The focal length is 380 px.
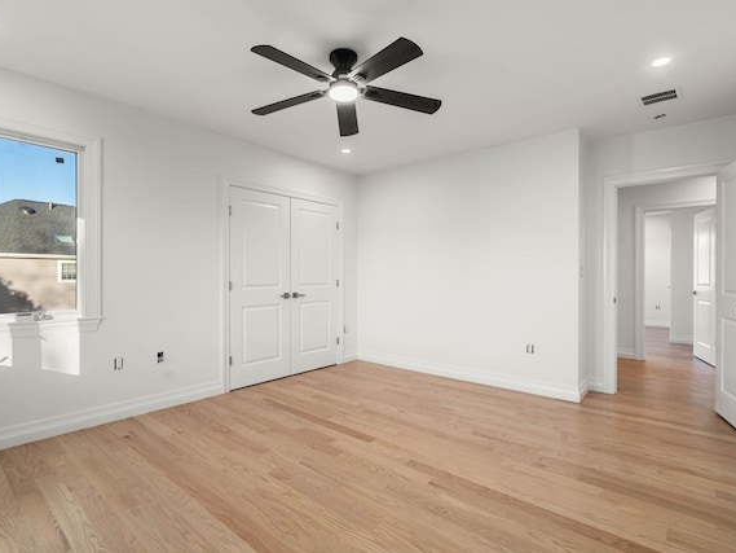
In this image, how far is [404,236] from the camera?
16.8ft

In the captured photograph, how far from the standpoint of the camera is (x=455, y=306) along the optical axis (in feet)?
15.2

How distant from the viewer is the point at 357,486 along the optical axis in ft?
7.33

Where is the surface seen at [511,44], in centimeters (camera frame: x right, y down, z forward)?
(90, -146, 243)

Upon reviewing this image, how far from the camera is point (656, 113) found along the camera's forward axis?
3.46m

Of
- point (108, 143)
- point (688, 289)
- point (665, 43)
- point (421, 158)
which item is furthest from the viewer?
point (688, 289)

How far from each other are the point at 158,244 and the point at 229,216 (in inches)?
31.2

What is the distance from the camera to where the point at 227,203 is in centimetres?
394

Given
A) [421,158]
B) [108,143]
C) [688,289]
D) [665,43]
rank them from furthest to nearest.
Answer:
[688,289] > [421,158] > [108,143] > [665,43]

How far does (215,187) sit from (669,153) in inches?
178

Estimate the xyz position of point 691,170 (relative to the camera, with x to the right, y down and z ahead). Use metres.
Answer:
(3.05, -1.00, 3.70)

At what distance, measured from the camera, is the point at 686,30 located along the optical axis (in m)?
2.30

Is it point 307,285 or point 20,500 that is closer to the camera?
point 20,500

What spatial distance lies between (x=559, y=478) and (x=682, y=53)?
281 cm

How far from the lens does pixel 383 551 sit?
171 cm

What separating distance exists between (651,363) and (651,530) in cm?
435

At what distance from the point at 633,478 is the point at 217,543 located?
2.37m

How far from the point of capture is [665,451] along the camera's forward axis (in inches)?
107

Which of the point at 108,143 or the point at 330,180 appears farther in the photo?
the point at 330,180

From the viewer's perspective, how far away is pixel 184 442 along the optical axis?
276cm

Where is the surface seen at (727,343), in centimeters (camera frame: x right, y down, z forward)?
(300, 56, 328)

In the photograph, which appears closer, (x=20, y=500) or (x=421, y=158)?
(x=20, y=500)

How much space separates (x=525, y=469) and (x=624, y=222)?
15.9 feet
